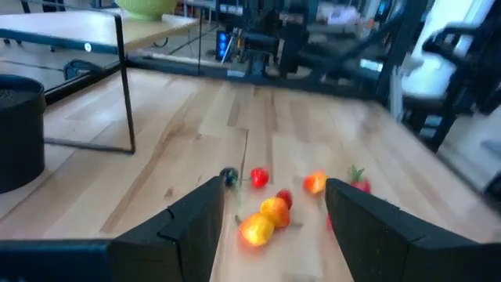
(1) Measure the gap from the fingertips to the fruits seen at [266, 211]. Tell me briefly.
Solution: The fingertips are 17.0 cm from the fruits seen at [266, 211].
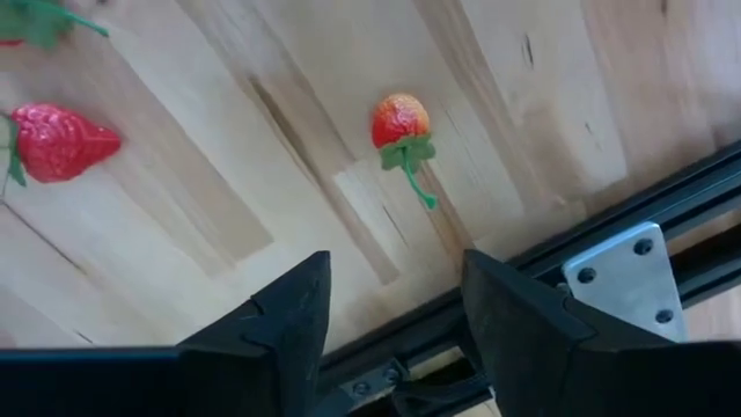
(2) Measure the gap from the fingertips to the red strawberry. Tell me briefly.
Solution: The fingertips are 14.1 cm from the red strawberry.
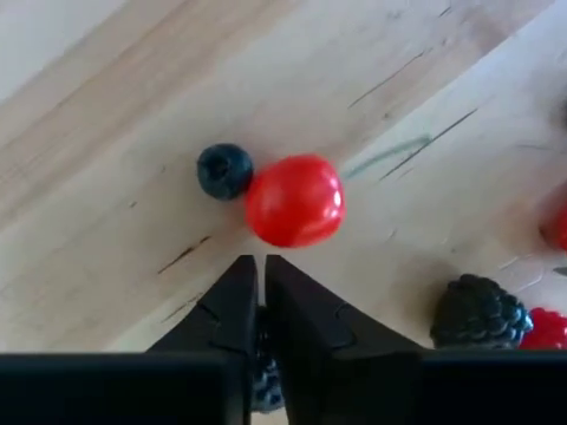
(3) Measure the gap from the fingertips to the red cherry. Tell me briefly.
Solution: The fingertips are 2.6 cm from the red cherry.
